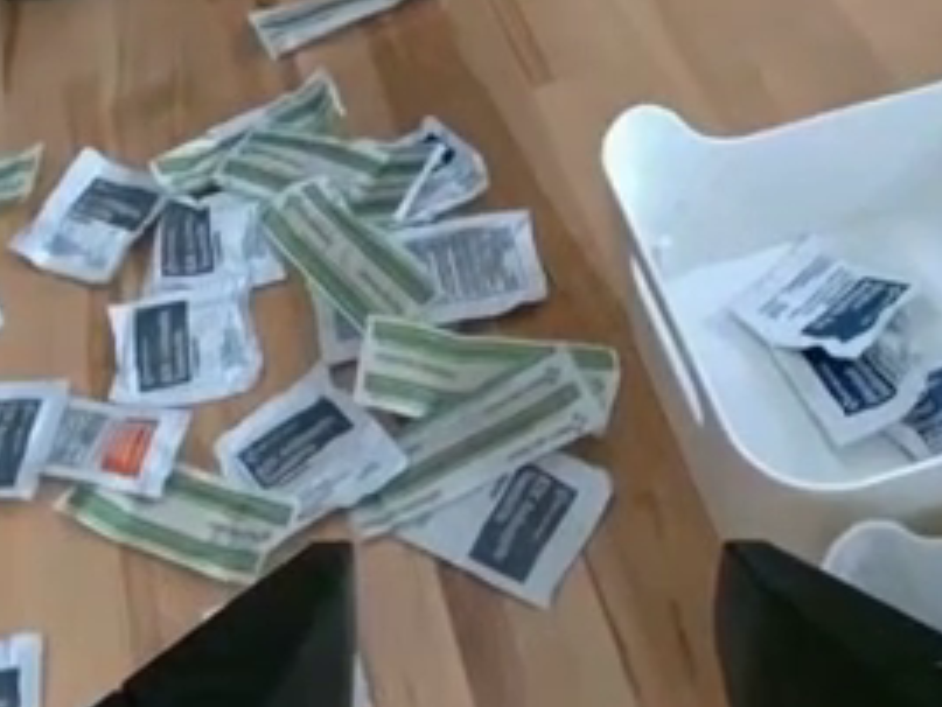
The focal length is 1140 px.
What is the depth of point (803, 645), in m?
0.085
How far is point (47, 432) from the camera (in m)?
0.395
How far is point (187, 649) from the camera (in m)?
0.081
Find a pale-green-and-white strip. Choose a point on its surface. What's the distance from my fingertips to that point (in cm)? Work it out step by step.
Where the fingertips would meet: pixel (554, 581), depth ≈ 10.9 cm
Pale-green-and-white strip: pixel (208, 526), depth ≈ 36.5 cm
Forward = object depth - fingertip depth = 36.5 - 10.9 = 25.6 cm
Right of the fingertips ≈ -8.6 cm
Down from the fingertips ≈ 2.6 cm
Total distance = √(forward² + right² + down²) = √(25.6² + (-8.6)² + 2.6²) = 27.1 cm
